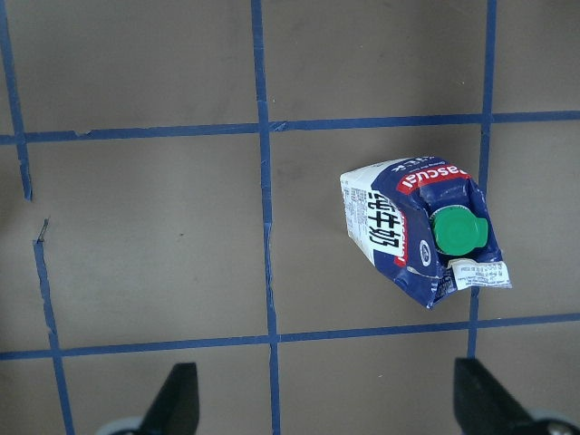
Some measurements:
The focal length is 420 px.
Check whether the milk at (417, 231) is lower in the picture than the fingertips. no
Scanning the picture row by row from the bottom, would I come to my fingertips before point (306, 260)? yes
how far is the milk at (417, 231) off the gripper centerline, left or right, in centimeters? right: 7.4 centimeters
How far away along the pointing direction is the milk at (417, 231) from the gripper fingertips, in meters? 0.134 meters
